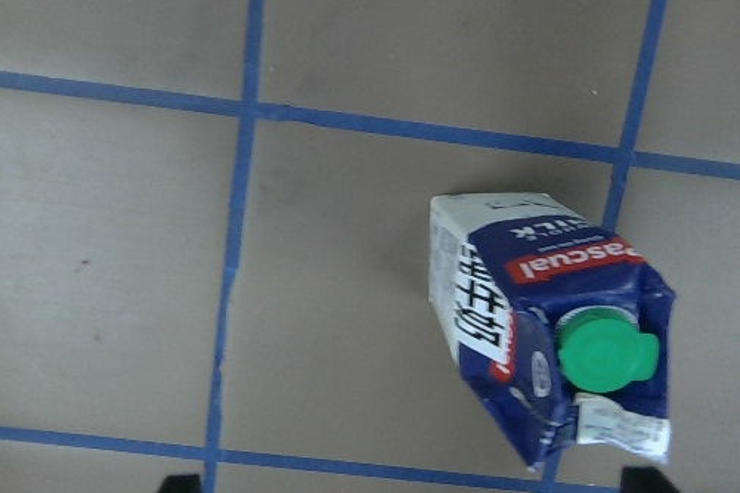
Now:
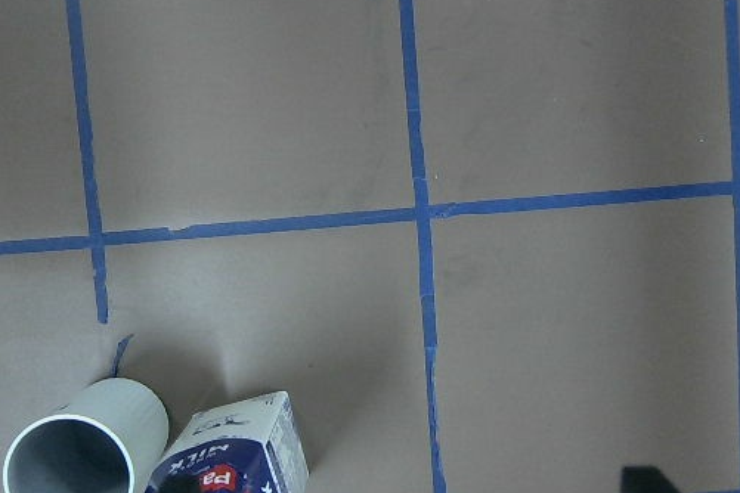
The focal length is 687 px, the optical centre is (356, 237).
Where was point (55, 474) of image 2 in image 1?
out of view
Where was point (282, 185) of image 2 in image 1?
[79, 37]
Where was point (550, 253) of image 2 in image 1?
[389, 188]
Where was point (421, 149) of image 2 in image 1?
[259, 30]
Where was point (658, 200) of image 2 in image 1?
[527, 152]
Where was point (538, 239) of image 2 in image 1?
[379, 170]
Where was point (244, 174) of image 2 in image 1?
[32, 14]
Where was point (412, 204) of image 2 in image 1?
[238, 96]
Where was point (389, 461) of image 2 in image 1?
[163, 383]
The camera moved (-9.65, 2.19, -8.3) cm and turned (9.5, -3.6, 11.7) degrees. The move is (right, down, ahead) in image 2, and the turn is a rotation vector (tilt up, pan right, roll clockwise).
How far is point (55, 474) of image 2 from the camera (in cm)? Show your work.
Match in image 1: out of view, so can't triangulate
Depth by eye ≈ 47.5 cm
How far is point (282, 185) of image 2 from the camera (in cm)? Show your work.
Match in image 1: (79, 37)
Lens distortion: small
Corrected for the turn = (79, 37) rotated by (-9.5, 3.6, -11.7) degrees = (113, 211)
Disparity in x = 113 − 282 = -169 px
Pixels from centre = 113 − 356 = -243 px
Depth = (focal length × move right − pixels from centre × move ahead) ÷ disparity = (687 × (-9.65) − (-243) × (-8.3)) ÷ (-169) = (-6629.55 − 2016.9) ÷ (-169) = -8646.45 ÷ (-169) = 51.2 cm
